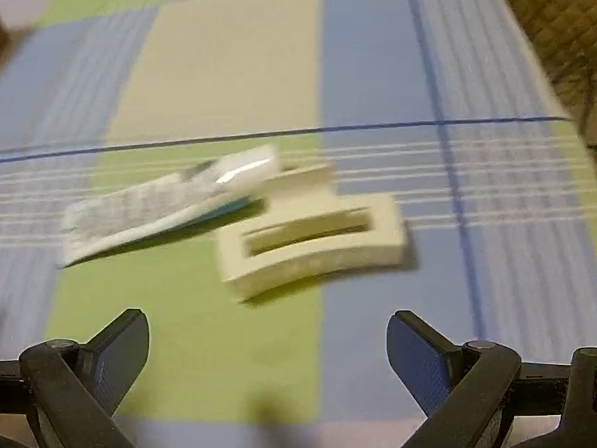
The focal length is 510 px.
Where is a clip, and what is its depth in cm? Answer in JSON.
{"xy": [314, 245], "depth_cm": 22.4}
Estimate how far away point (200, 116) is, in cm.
32.8
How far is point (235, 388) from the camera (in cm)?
21.6
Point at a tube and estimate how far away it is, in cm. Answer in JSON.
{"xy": [170, 203], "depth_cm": 27.0}
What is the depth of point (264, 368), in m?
0.220
